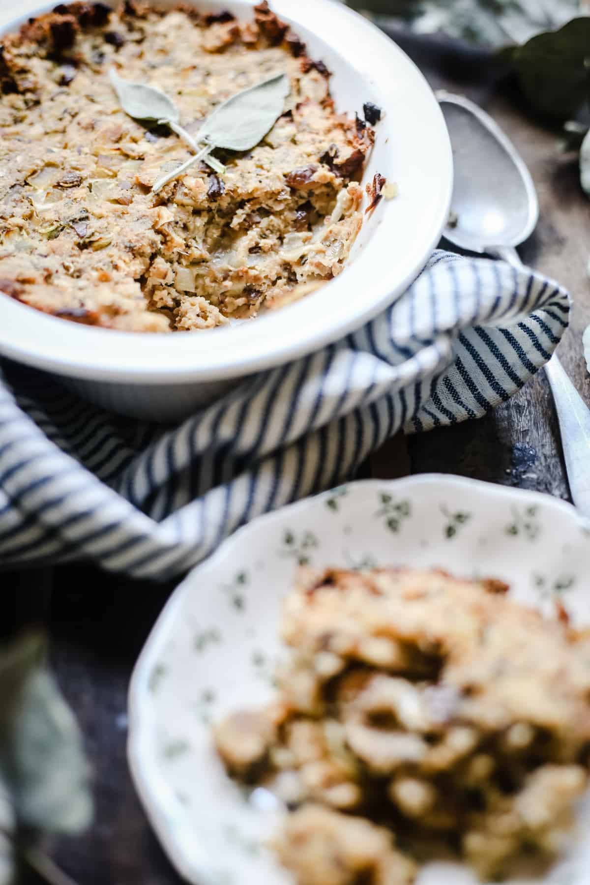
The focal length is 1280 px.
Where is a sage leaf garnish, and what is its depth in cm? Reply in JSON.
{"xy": [238, 121], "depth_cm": 46.9}
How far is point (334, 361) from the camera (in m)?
0.403
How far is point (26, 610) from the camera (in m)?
0.404
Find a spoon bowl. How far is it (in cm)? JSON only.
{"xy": [486, 181], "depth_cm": 51.1}
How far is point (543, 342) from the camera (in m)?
0.443
